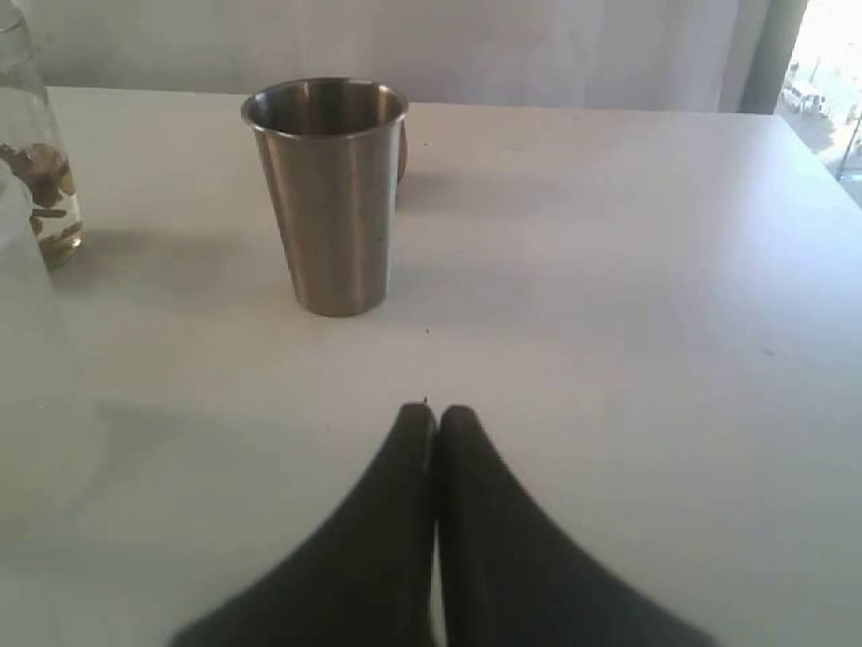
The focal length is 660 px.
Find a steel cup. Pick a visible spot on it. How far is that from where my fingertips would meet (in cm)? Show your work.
Where the fingertips would meet: at (437, 480), depth ≈ 12.0 cm
Steel cup: at (326, 189), depth ≈ 34.1 cm
Forward = object depth − fingertip depth = 34.1 − 12.0 = 22.1 cm
Right of the fingertips ≈ -5.4 cm
Down from the fingertips ≈ -8.7 cm
Straight-line distance = √(forward² + right² + down²) = √(22.1² + (-5.4)² + (-8.7)²) = 24.4 cm
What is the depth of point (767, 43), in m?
0.722
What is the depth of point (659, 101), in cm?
74.1
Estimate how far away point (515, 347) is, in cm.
38.4
